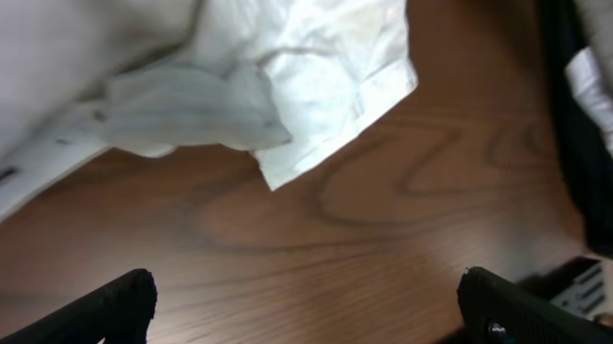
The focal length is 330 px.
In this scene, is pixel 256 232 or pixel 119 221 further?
pixel 256 232

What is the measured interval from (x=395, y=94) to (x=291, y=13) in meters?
0.117

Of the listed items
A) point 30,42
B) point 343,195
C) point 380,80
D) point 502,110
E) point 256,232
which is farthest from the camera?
point 502,110

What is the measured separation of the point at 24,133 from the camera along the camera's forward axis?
16.3 centimetres

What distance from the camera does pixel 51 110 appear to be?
16.9cm

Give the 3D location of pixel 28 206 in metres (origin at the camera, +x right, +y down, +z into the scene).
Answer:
(-0.140, 0.017, 0.163)

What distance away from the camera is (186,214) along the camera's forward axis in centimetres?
20.2

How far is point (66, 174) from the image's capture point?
0.172 meters

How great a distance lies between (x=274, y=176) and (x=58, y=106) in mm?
130

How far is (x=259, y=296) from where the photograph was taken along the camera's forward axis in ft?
0.733

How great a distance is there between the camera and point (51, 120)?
0.169m

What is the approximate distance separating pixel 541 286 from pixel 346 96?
1.222ft

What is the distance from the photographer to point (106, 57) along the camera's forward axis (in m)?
0.182

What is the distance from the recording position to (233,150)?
0.218 m

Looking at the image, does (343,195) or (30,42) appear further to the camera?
(343,195)

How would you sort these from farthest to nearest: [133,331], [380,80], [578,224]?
[578,224], [380,80], [133,331]

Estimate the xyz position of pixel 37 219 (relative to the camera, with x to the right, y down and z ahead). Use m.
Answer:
(-0.137, 0.024, 0.165)

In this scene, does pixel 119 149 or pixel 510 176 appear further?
pixel 510 176

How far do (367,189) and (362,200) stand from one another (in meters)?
0.011

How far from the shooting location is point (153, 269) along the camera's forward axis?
19.1cm

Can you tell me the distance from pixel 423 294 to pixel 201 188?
0.228 metres

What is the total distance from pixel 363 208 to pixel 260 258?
97mm

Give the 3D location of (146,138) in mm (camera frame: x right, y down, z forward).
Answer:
(-88, -18, 178)
